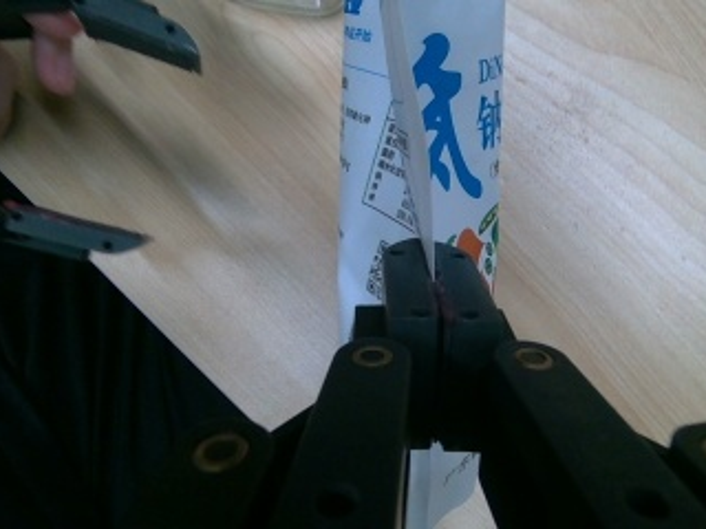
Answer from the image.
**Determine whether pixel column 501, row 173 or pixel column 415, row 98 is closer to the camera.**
pixel column 415, row 98

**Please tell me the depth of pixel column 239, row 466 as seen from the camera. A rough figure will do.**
55 millimeters

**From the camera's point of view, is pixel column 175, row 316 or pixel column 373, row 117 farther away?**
pixel column 175, row 316

